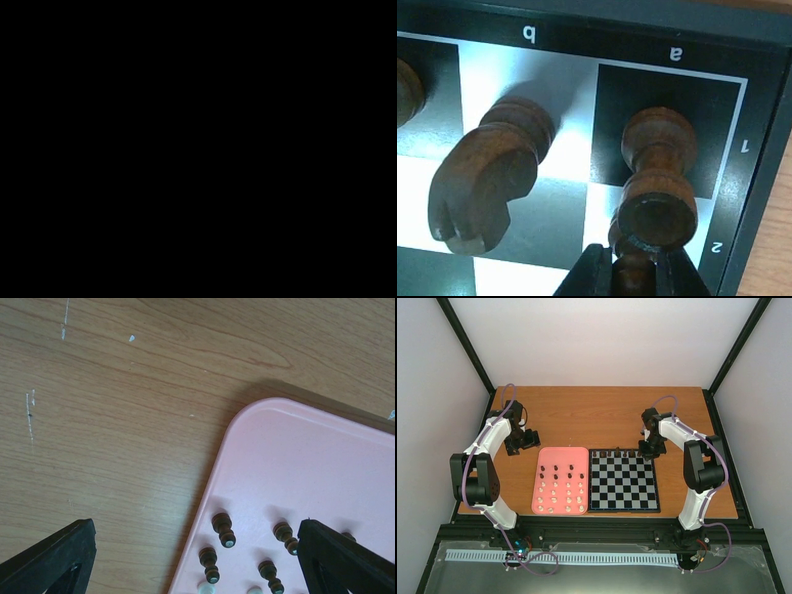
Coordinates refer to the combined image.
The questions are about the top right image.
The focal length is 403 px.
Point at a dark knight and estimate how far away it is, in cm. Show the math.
Location: (493, 170)
Edge pixels: (450, 151), (525, 196)
Apparent span = sqrt((525 - 450)^2 + (196 - 151)^2) = 87 px
Real span: about 1.6 cm
Depth = focal length * real span / apparent span = 403 * 1.6 / 87 = 7.4 cm
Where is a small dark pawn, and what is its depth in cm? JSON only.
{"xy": [632, 291], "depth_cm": 8.2}
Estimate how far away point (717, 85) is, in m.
0.089
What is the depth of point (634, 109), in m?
0.092
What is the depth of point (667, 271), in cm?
7.5
